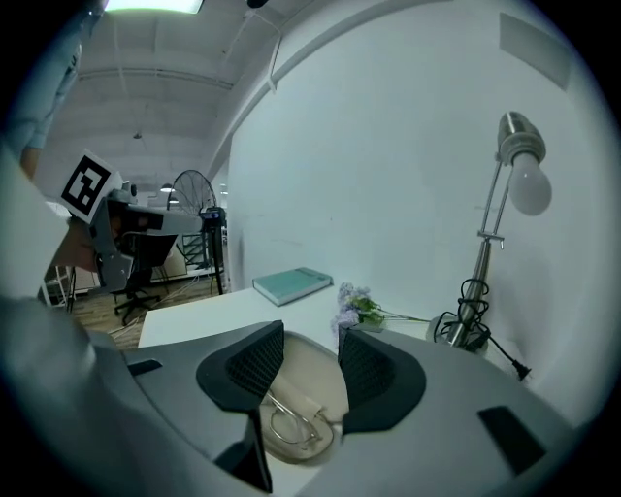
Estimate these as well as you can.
measured depth of the spot at [357, 207] = 45.1cm
the spot at [357, 245] camera distance = 46.4cm
the spot at [206, 270] camera distance = 233.0cm
depth at the spot at [361, 260] = 45.9cm
distance camera to the spot at [387, 252] = 39.6cm
nearest to cam (the spot at [251, 366]|the spot at [251, 282]) = the spot at [251, 366]
